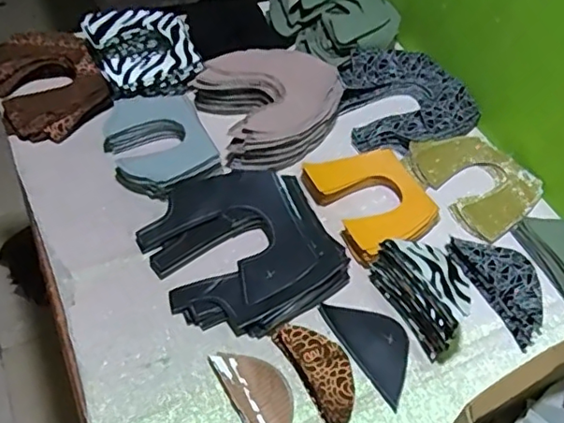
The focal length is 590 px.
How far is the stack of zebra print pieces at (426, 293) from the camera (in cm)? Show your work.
Endpoints: (385, 240), (457, 337)
Physical size ≈ 12.8 cm
Apparent size = √((457 - 385)² + (337 - 240)²) = 121 px
Distance = focal length × physical size / apparent size = 590 × 12.8 / 121 = 62.4 cm
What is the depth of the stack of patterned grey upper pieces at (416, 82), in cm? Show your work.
Endpoints: (339, 110), (479, 110)
Physical size ≈ 20.4 cm
Apparent size = 479 - 339 = 140 px
Distance = focal length × physical size / apparent size = 590 × 20.4 / 140 = 86.0 cm
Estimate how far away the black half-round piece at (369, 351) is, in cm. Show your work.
Endpoints: (320, 305), (398, 404)
Physical size ≈ 13.4 cm
Apparent size = √((398 - 320)² + (404 - 305)²) = 126 px
Distance = focal length × physical size / apparent size = 590 × 13.4 / 126 = 62.7 cm
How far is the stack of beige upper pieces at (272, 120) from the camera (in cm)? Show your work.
Endpoints: (193, 88), (344, 89)
Physical size ≈ 20.5 cm
Apparent size = √((344 - 193)² + (89 - 88)²) = 151 px
Distance = focal length × physical size / apparent size = 590 × 20.5 / 151 = 80.1 cm
